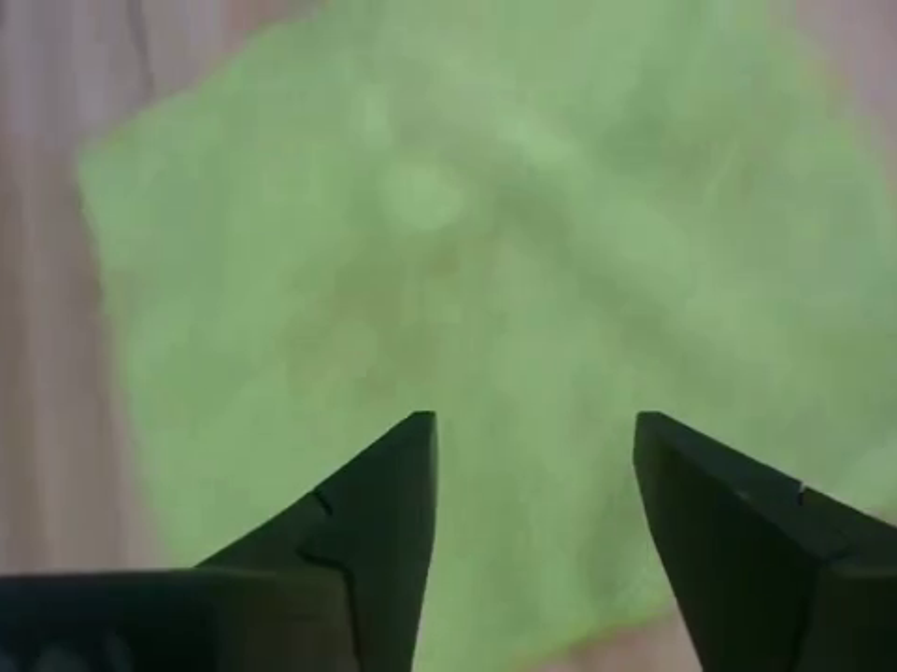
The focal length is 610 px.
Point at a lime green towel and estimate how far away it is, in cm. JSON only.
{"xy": [520, 215], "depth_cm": 22.8}
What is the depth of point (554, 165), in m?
0.228
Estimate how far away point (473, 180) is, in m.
0.236
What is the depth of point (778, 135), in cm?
20.7
